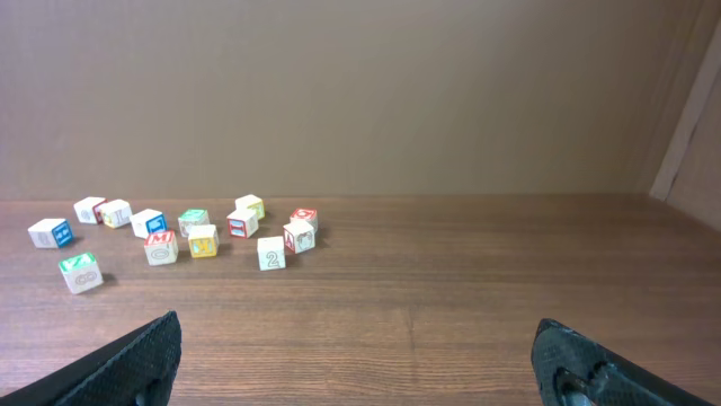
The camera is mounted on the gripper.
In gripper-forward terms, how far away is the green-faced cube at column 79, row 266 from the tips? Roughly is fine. 26 cm.
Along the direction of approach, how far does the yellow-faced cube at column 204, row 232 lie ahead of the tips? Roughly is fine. 33 cm.
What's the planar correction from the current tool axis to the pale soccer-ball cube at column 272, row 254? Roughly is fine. Left: 10 cm; down: 16 cm.
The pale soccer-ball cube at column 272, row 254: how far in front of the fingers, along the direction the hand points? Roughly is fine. 29 cm.
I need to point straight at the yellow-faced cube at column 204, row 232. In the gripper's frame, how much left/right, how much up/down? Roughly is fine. Left: 20 cm; down: 16 cm.
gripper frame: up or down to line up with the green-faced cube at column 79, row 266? Down.
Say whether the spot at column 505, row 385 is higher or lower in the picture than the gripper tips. Lower.
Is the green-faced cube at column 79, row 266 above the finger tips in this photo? Yes.
